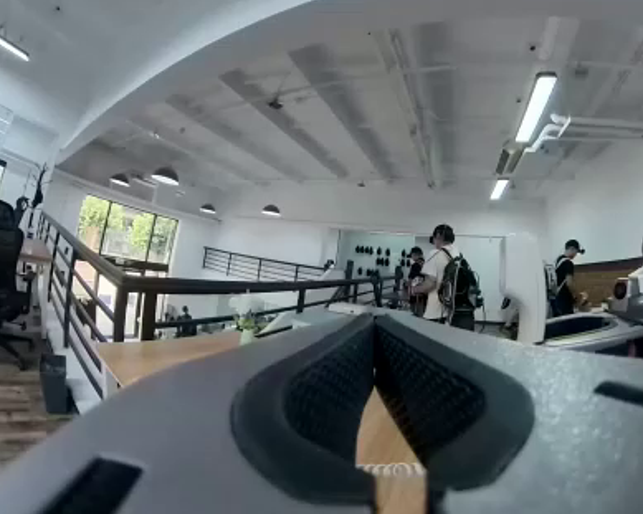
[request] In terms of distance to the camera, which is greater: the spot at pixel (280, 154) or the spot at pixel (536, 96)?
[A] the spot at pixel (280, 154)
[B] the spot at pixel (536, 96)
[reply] A
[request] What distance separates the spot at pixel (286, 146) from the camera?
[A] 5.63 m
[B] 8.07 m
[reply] A
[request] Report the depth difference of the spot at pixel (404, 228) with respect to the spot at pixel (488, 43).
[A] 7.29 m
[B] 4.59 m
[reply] B
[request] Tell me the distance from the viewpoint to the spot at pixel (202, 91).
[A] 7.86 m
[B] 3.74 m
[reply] B
